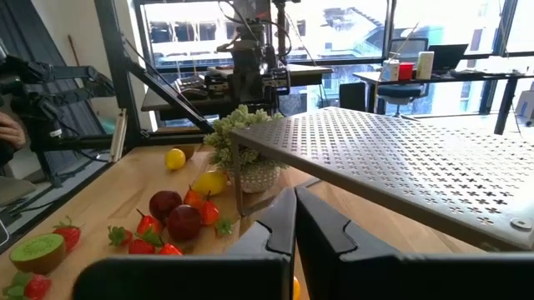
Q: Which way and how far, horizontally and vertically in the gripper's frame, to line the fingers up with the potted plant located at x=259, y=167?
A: Move 3.3 cm to the left and 12.2 cm down.
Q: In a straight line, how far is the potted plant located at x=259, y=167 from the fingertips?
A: Estimated at 32.9 cm.
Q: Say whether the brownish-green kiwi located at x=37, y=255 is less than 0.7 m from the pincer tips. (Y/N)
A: Y
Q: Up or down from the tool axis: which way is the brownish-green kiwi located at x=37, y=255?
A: Go down.
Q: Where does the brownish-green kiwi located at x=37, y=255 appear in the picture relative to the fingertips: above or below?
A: In the picture, the brownish-green kiwi located at x=37, y=255 is below the fingertips.
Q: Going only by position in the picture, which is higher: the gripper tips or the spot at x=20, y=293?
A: The gripper tips are higher in the picture.
